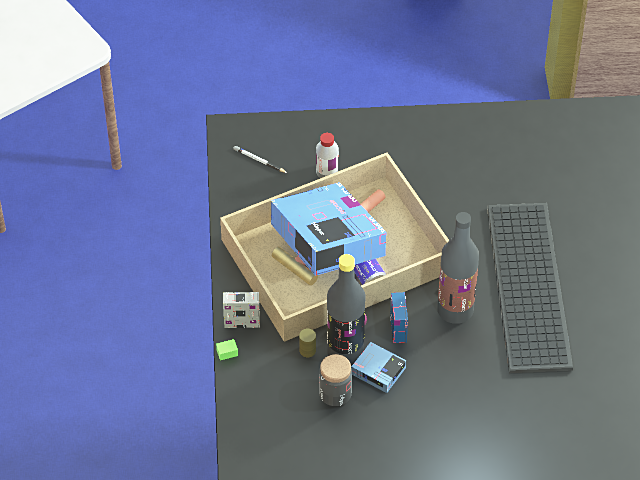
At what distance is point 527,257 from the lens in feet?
13.878

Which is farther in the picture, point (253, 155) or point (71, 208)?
point (71, 208)

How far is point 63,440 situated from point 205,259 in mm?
672

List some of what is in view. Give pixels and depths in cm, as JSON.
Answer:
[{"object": "bottle", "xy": [326, 156], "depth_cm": 432.5}, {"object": "cylinder", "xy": [307, 342], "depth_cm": 405.0}]

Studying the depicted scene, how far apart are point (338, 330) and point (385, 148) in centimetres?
60.4

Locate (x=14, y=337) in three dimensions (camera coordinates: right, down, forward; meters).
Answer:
(-0.804, 0.257, 5.268)

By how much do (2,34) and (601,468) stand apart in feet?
7.240

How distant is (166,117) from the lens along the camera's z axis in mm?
5750

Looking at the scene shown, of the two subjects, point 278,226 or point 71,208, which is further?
point 71,208

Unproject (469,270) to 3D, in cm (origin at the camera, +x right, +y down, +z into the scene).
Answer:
(29.9, 6.1, 400.9)

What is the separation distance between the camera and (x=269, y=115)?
4503 millimetres

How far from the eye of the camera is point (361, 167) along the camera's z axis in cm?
432.0

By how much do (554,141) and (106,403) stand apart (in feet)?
4.664

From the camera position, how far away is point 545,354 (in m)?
4.075

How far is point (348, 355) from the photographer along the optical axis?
4052 millimetres

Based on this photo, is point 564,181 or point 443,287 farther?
point 564,181

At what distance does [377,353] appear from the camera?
4062mm

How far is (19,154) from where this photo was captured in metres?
5.663
